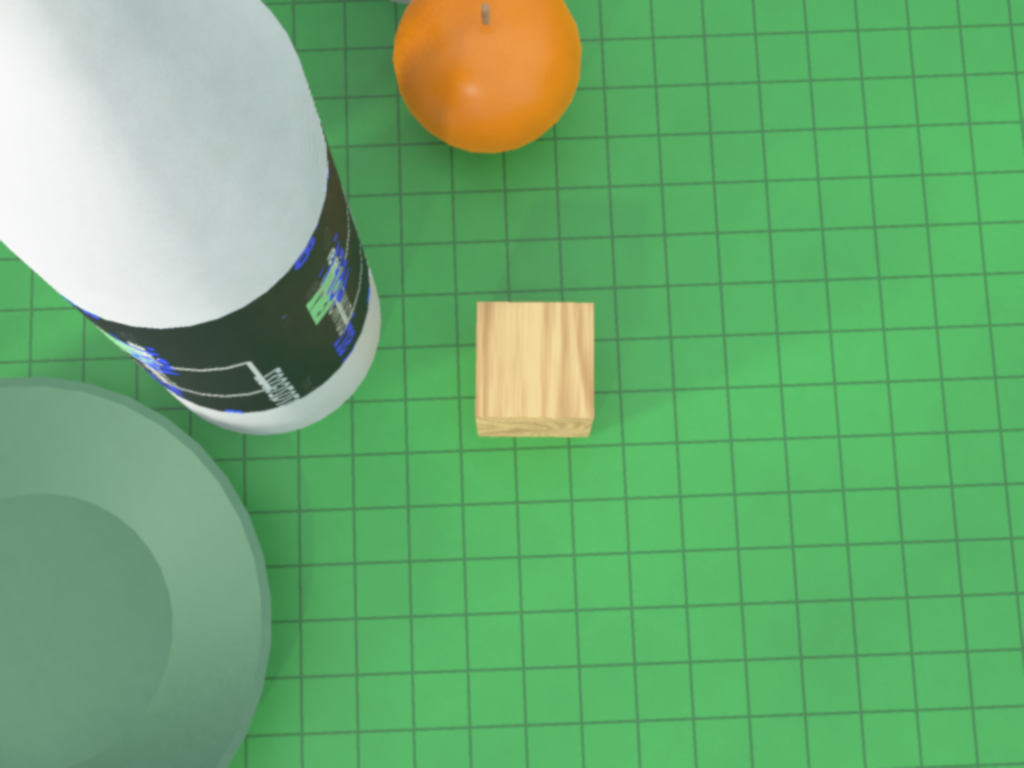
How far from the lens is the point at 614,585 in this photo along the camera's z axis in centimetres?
50.3

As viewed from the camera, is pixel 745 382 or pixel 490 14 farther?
pixel 745 382

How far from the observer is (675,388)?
51.6 cm

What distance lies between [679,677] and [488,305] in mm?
132

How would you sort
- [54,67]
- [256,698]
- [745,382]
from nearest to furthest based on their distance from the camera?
[54,67]
[256,698]
[745,382]

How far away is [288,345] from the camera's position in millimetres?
417

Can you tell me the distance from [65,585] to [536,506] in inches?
5.97

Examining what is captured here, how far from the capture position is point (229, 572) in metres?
0.49

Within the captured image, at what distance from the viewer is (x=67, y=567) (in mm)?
500

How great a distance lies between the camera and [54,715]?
19.34 inches

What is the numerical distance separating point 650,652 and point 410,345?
0.13 meters

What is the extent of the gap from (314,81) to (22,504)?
17.1 centimetres

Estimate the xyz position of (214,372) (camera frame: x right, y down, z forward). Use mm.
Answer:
(-78, -3, 416)

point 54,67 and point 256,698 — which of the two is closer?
point 54,67

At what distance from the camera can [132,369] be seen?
51.7 centimetres

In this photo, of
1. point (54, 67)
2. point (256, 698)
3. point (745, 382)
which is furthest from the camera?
point (745, 382)

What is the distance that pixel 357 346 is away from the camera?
1.581 feet

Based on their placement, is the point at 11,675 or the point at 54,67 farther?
the point at 11,675

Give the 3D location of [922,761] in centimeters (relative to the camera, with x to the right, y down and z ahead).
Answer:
(12.8, 11.8, 49.2)

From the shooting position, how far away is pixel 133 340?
1.265 feet

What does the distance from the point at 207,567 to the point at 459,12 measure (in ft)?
0.62

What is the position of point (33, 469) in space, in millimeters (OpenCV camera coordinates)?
(-153, 27, 503)

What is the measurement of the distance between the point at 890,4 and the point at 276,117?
29.0cm
